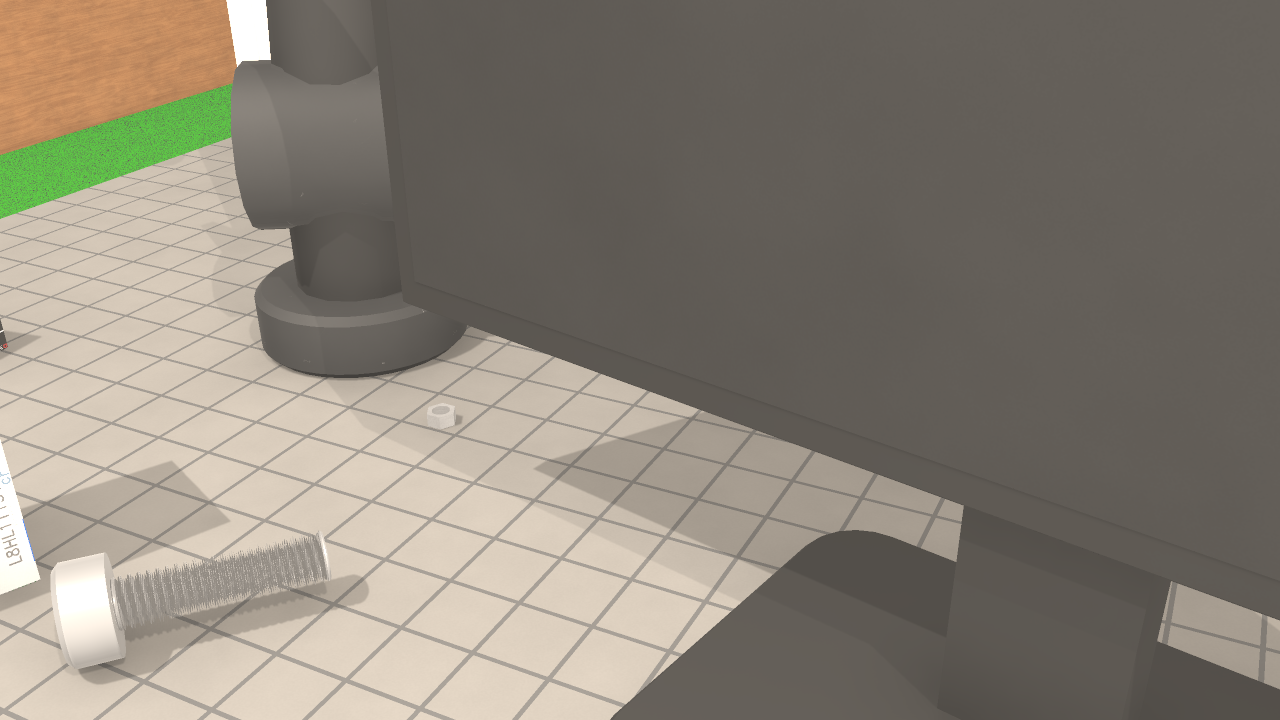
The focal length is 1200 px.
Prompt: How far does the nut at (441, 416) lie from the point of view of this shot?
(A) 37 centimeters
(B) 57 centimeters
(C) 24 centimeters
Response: B

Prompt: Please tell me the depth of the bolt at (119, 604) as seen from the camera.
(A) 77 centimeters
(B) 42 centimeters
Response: B

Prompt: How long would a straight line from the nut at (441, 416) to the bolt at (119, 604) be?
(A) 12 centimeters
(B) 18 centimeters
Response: B

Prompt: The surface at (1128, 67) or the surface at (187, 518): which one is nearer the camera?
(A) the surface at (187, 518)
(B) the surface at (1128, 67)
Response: B

